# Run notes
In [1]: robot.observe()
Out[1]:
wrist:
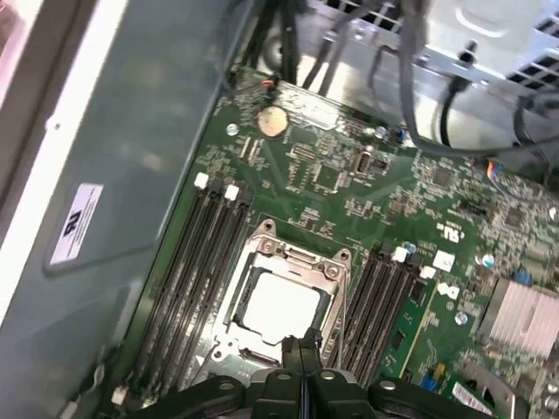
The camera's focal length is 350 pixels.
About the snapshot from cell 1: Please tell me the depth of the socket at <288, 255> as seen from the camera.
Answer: 232 mm
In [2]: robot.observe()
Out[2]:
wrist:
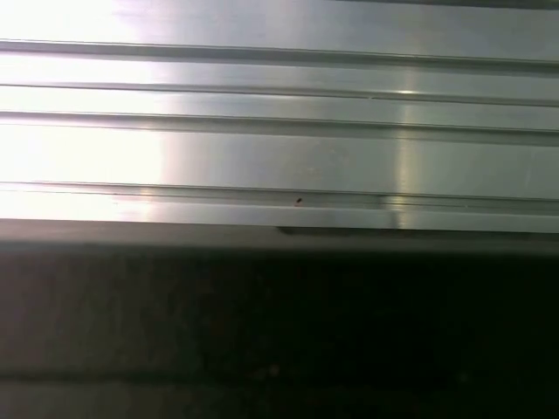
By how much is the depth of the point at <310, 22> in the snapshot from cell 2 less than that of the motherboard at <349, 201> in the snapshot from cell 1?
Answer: 44 mm
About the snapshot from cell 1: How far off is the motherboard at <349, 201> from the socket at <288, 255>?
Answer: 56 mm
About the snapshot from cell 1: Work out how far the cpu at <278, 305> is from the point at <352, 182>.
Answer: 98 mm
